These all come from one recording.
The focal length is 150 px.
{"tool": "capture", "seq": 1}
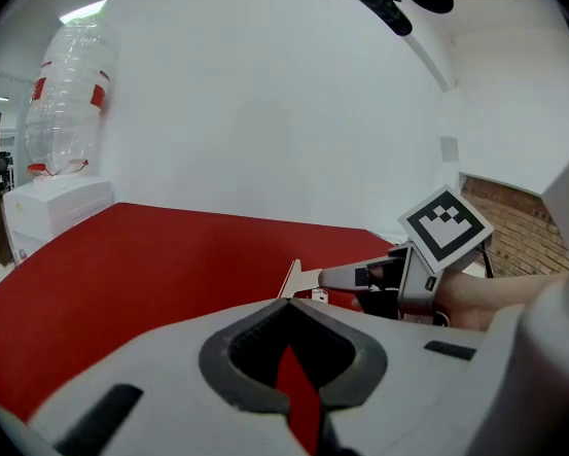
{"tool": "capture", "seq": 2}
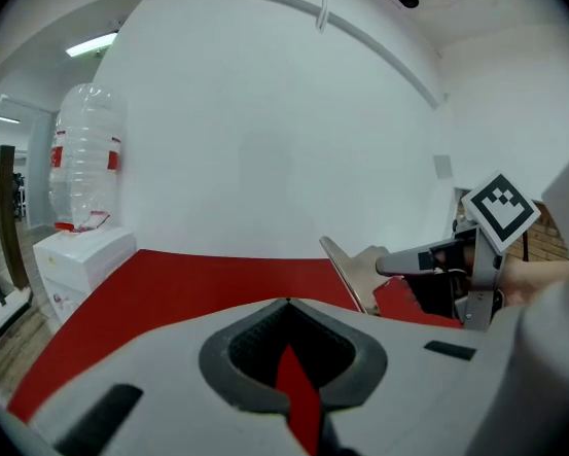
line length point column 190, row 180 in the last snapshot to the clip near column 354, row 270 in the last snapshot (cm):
60.0
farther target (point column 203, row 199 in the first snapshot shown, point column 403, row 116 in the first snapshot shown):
point column 403, row 116 in the first snapshot shown
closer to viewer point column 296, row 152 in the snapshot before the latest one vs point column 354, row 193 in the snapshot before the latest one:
point column 296, row 152 in the snapshot before the latest one
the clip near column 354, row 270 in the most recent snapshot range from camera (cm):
20.8
